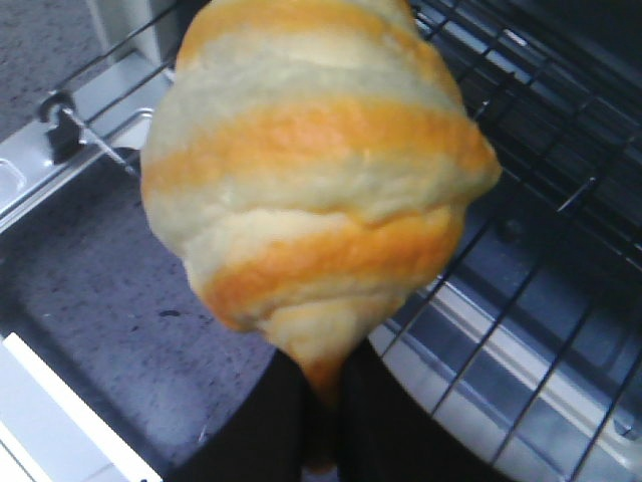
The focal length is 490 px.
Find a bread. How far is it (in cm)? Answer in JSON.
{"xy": [317, 161], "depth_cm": 10.0}
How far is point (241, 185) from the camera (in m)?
0.101
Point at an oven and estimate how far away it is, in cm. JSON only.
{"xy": [516, 351], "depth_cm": 20.9}
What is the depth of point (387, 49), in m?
0.113
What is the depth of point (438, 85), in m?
0.117
